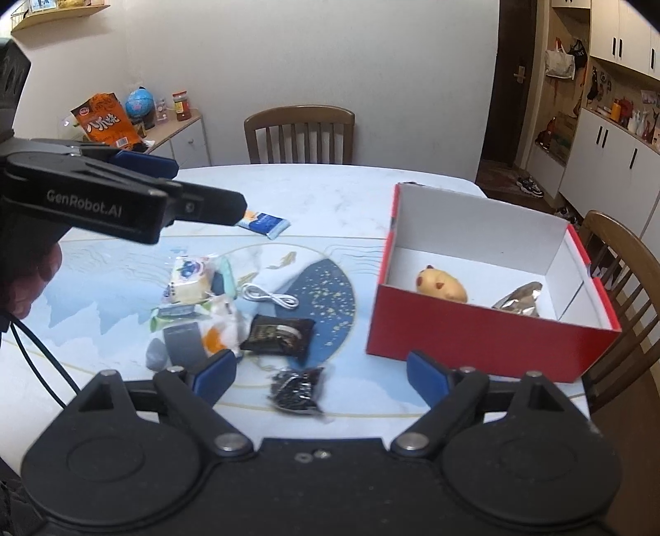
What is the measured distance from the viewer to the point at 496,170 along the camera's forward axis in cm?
252.7

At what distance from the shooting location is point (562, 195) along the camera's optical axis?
1.920 meters

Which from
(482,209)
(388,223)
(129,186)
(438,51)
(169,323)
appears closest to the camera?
(129,186)

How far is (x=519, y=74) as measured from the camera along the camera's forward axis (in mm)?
1951

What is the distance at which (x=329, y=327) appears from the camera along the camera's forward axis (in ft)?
1.185

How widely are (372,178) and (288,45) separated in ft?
2.699

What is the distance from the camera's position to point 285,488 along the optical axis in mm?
44

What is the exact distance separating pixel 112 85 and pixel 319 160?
1.045 meters

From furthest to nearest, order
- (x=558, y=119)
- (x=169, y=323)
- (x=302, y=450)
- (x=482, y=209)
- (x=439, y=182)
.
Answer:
(x=558, y=119) > (x=439, y=182) > (x=482, y=209) > (x=169, y=323) > (x=302, y=450)

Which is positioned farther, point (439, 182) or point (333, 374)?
point (439, 182)

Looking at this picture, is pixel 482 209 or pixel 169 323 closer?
pixel 169 323

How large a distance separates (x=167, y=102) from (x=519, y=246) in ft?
4.840

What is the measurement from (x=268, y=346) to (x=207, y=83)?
128.6 cm

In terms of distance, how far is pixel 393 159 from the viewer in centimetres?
128.6

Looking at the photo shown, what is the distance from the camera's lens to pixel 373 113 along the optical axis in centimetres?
115.0

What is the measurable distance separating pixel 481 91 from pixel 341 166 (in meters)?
0.888

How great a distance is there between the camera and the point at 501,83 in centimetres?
207.4

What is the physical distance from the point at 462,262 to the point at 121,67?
155.6cm

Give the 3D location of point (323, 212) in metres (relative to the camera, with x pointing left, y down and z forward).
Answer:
(-0.001, -0.125, 0.548)

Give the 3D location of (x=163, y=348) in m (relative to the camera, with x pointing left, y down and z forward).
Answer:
(0.171, 0.072, 0.292)

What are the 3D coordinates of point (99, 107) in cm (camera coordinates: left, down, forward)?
(64.8, -50.3, 60.4)

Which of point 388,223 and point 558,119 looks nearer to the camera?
point 388,223

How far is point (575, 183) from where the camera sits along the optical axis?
67.63 inches
